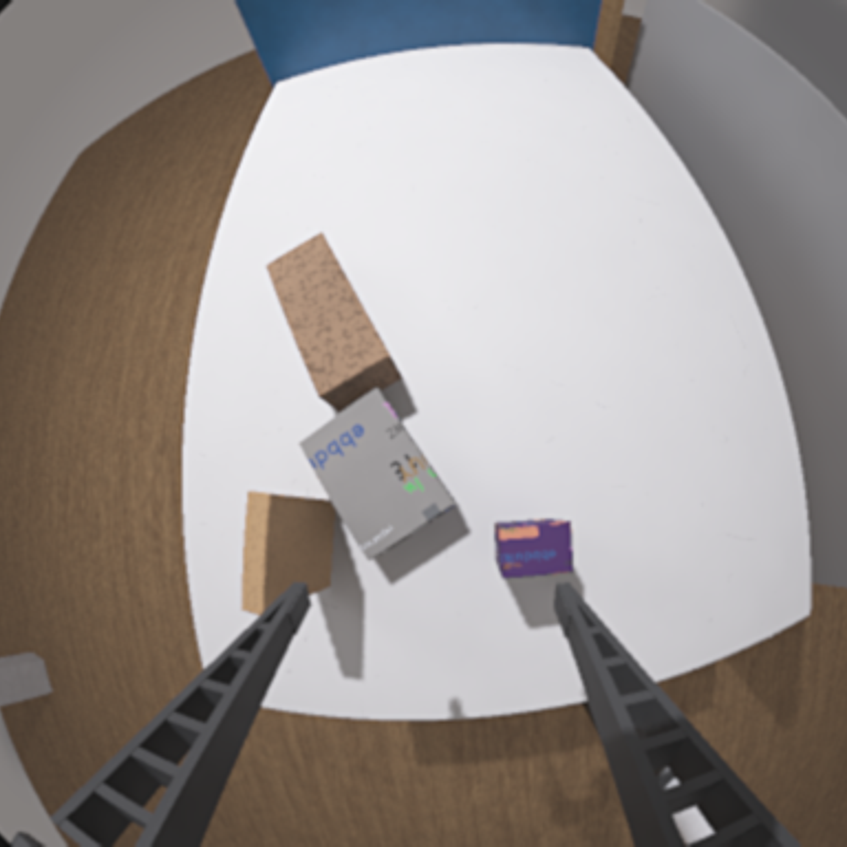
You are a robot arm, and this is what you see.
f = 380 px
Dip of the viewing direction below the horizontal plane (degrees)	75
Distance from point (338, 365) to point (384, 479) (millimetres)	88
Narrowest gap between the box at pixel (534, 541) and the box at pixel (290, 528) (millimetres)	124
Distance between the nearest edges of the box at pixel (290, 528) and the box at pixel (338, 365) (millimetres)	70
